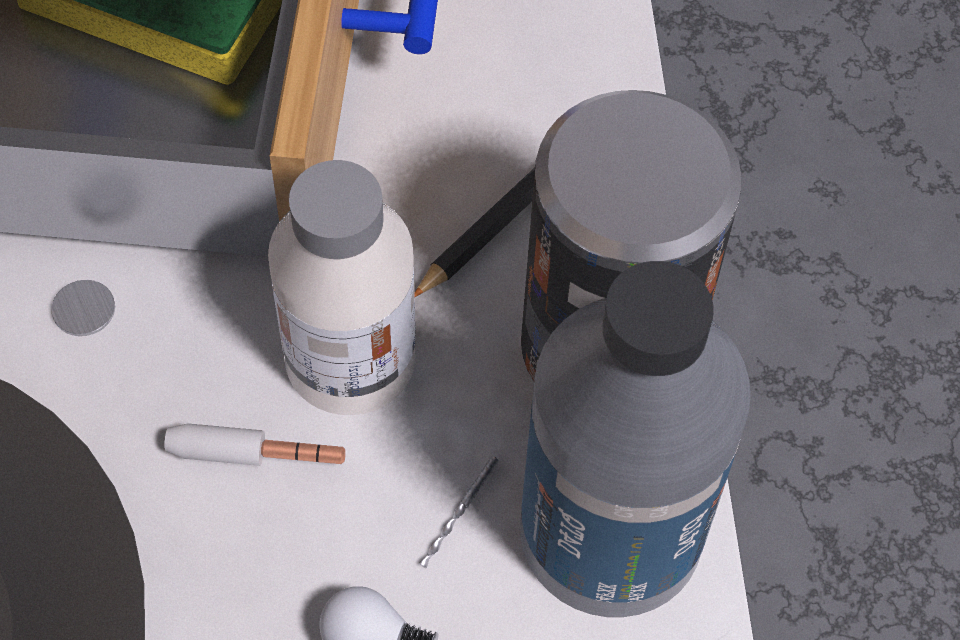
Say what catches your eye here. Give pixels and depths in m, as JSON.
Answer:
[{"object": "can", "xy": [623, 202], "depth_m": 0.565}]

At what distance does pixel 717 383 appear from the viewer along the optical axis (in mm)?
525

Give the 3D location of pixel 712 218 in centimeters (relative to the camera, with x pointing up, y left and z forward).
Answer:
(3.2, -7.3, 56.3)

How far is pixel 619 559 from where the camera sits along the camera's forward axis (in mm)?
579

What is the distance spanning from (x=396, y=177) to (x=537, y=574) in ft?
0.578

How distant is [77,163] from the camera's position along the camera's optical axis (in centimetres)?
64.2

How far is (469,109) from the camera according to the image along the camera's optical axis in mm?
731

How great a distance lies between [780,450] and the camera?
1.401m

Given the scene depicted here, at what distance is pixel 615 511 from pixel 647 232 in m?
0.087

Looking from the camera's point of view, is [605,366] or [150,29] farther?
[150,29]

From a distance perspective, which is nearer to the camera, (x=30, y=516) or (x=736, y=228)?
(x=30, y=516)

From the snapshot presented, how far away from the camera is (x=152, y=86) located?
0.720 metres

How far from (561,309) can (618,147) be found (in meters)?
0.061

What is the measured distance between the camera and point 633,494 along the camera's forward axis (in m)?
0.534

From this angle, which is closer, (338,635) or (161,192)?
(338,635)

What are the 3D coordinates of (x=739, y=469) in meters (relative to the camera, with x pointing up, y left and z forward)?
(-0.115, -0.200, 1.392)

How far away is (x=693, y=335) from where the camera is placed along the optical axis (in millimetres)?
497

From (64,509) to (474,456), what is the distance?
146mm
